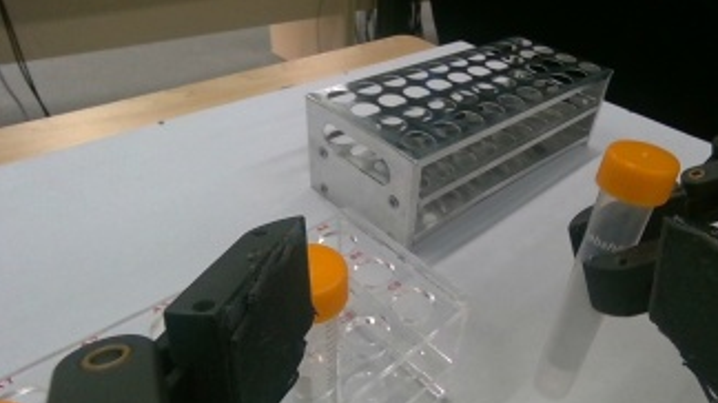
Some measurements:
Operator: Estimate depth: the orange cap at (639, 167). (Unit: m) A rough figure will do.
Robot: 0.13 m
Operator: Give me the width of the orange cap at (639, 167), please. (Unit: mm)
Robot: 20 mm
